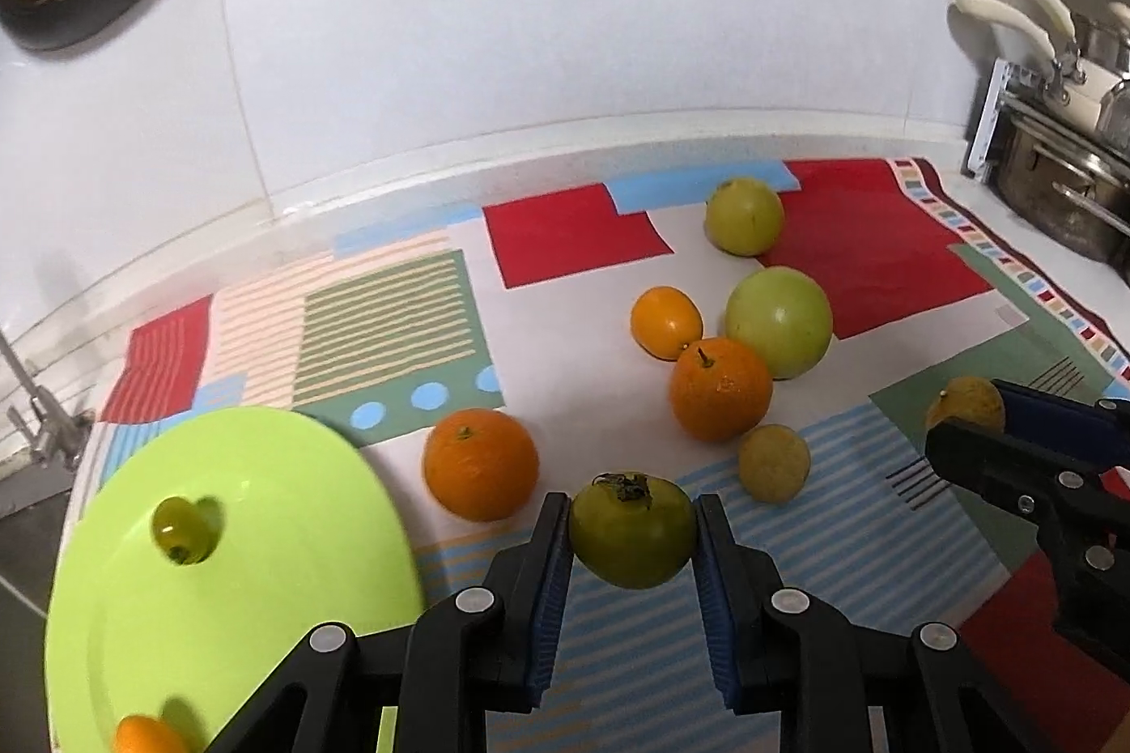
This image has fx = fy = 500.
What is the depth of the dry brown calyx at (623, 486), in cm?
11.6
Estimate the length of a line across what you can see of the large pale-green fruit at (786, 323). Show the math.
Physical span ≈ 5.0 cm
Edges: (739, 281), (824, 357)
Span in the image = √((824 - 739)² + (357 - 281)²) = 114 px
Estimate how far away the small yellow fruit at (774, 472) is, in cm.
18.1
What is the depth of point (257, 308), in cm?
25.2
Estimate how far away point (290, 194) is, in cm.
26.2
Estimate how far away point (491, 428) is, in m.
0.163
